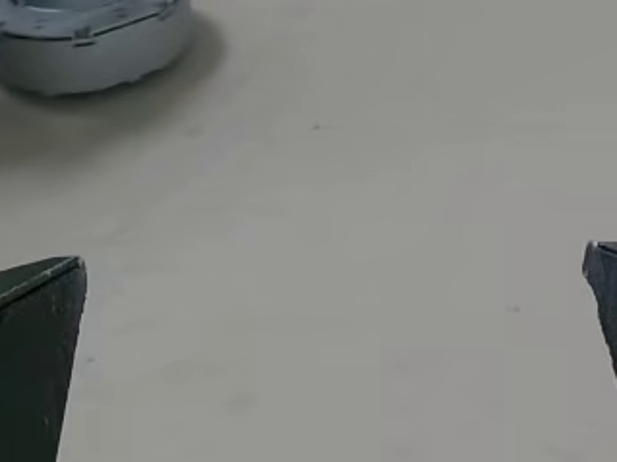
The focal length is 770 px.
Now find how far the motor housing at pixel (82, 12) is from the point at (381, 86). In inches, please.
4.6 inches
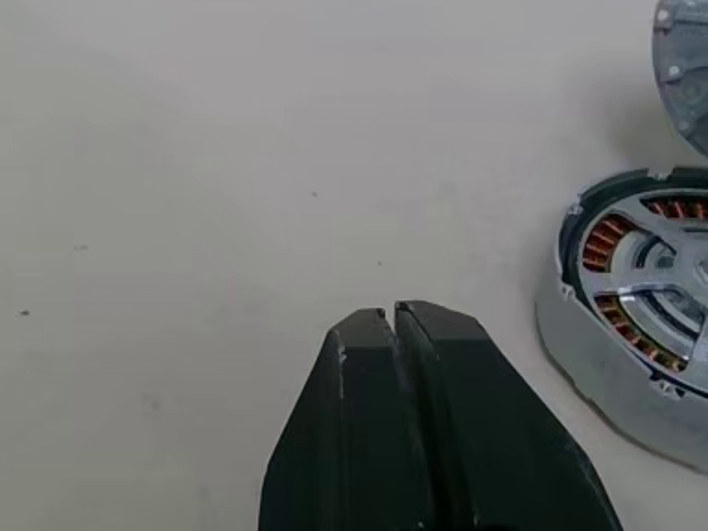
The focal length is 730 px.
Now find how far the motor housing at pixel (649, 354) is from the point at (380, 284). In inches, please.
2.7 inches
